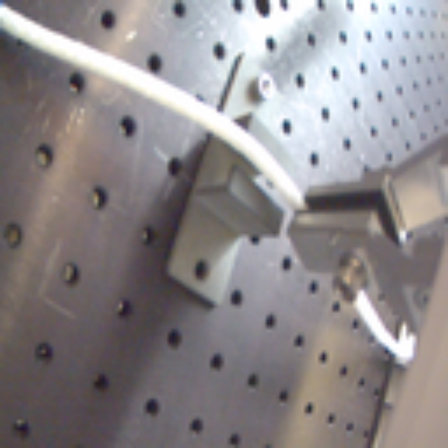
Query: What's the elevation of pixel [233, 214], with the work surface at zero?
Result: It's 0.6 inches up.
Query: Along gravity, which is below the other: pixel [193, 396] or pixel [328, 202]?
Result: Pixel [193, 396] is lower.
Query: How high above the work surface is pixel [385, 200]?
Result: It's 3.1 inches up.
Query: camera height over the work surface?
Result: It's 5.5 inches up.
